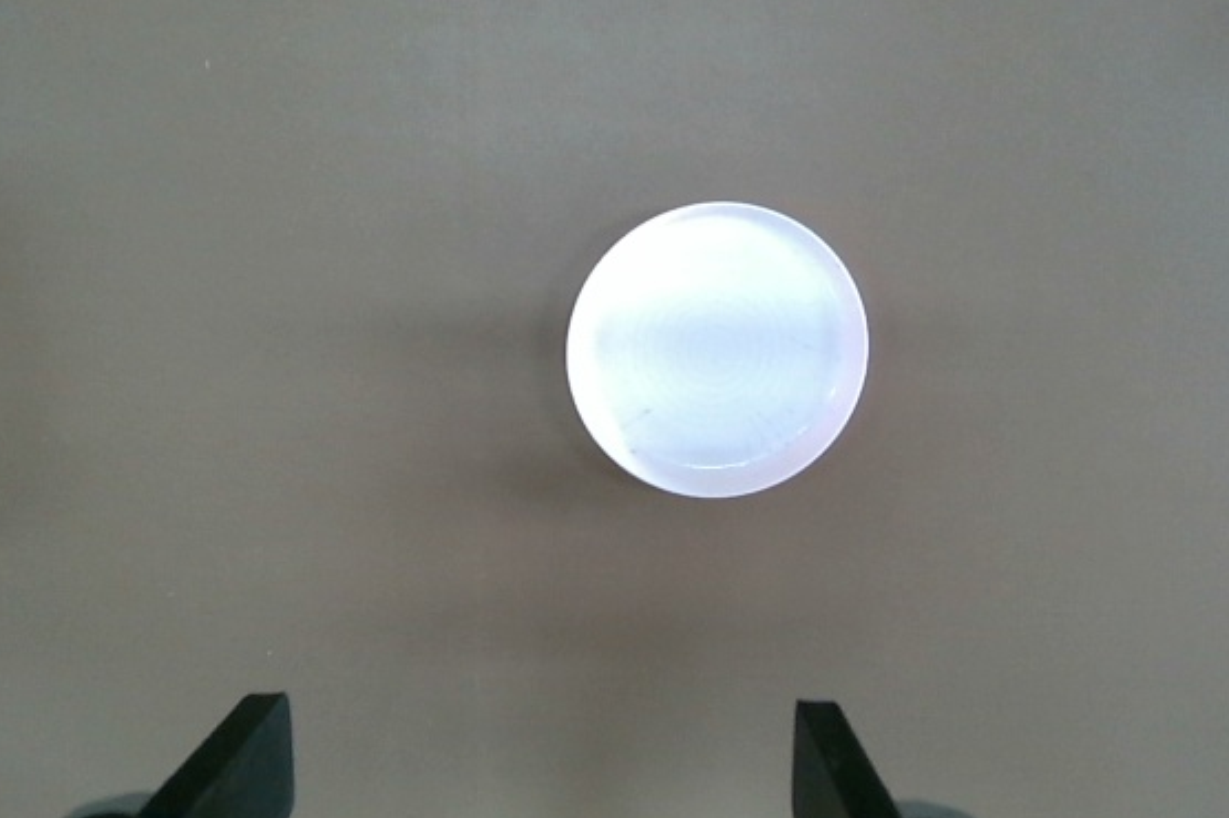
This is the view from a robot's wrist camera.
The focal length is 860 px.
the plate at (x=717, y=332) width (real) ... 18.6 centimetres
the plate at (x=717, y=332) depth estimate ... 53.5 centimetres
